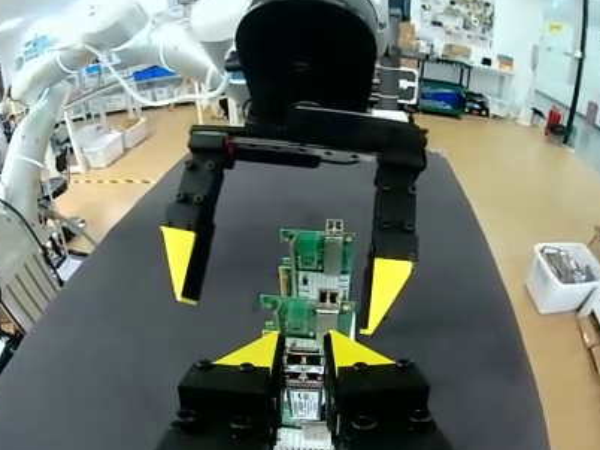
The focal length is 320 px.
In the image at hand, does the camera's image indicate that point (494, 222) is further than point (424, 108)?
No

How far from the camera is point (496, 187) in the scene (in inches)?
82.19

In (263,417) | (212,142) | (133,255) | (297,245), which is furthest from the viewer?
(133,255)

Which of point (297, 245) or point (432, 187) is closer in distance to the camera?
point (297, 245)

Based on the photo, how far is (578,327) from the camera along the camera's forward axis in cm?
101.8

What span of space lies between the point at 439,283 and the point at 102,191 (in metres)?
2.724

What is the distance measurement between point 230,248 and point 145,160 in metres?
2.738

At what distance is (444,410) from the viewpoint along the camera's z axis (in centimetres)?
25.3

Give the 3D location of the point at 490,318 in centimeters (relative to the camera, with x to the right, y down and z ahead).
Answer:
(24.0, 12.0, 33.7)

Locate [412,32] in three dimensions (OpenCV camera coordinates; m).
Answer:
(1.144, -2.024, 2.696)

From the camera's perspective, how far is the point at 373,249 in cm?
15.0

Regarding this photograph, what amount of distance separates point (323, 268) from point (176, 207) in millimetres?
146

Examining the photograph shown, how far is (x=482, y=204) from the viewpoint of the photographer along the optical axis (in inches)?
74.65

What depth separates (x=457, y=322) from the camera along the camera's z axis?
34.2 cm

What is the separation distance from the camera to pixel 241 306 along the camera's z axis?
1.290 ft

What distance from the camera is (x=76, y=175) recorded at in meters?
2.680

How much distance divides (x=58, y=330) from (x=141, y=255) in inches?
7.57
